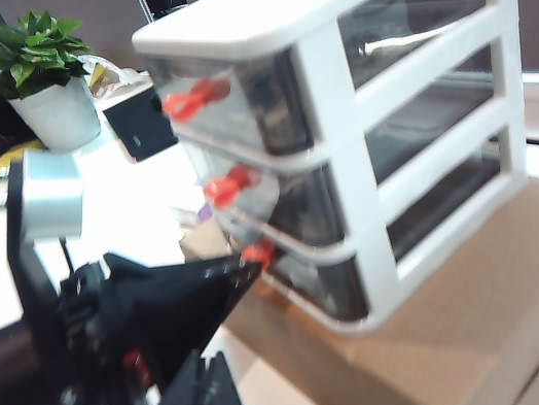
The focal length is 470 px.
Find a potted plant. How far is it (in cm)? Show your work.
Location: (26, 63)
Endpoints: (13, 106), (63, 17)
Size in pixels = √((63 - 13)² + (106 - 17)²) = 102 px
Real size ≈ 20.2 cm
Depth = focal length · real size / size in pixels = 470 · 20.2 / 102 = 93.1 cm
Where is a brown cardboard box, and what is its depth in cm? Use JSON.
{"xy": [474, 359], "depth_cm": 20.6}
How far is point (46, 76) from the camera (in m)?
0.891
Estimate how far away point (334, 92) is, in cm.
18.3
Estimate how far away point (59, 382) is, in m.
0.214
